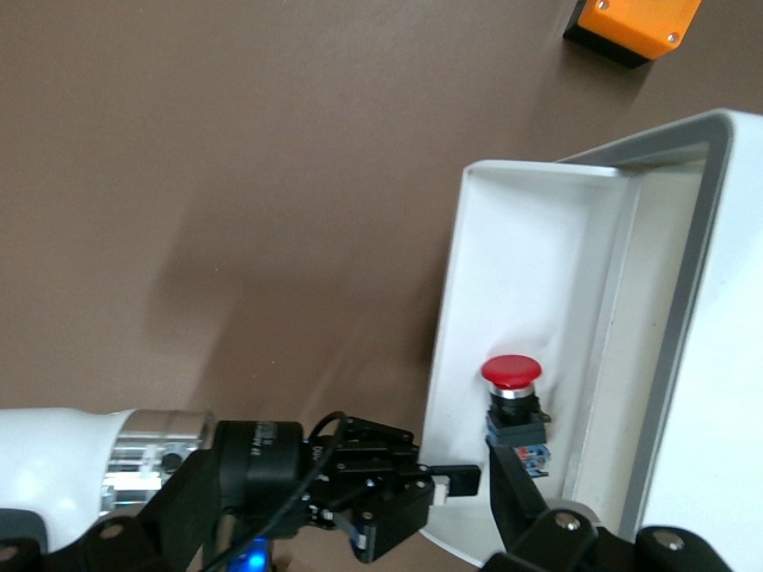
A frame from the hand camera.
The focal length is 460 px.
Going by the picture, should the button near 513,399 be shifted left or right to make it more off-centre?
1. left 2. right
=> 2
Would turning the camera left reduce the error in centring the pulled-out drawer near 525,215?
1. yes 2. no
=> 2
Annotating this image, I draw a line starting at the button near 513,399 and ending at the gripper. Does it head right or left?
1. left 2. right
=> 1
